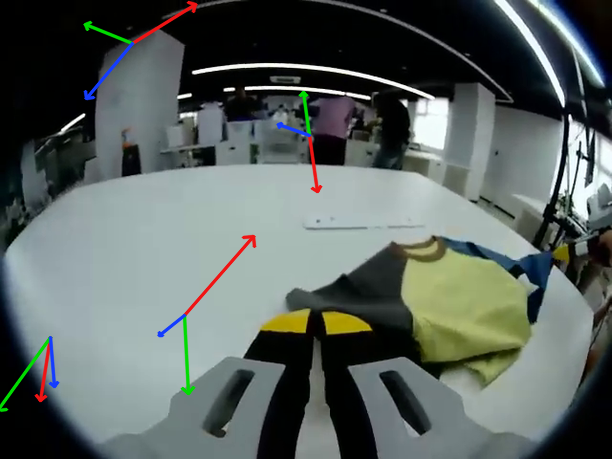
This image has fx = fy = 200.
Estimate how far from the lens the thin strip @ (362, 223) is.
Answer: 0.433 metres
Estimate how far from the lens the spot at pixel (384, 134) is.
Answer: 1.977 metres
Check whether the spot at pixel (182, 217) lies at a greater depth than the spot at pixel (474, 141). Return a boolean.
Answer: false
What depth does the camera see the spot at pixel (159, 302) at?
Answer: 0.196 metres
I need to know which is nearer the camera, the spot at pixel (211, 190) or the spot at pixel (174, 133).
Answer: the spot at pixel (211, 190)
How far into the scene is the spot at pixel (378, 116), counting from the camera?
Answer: 1.926 metres
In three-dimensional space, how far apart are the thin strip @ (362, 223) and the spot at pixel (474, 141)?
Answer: 4.215 metres
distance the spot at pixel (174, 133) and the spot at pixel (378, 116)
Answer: 2.278 metres
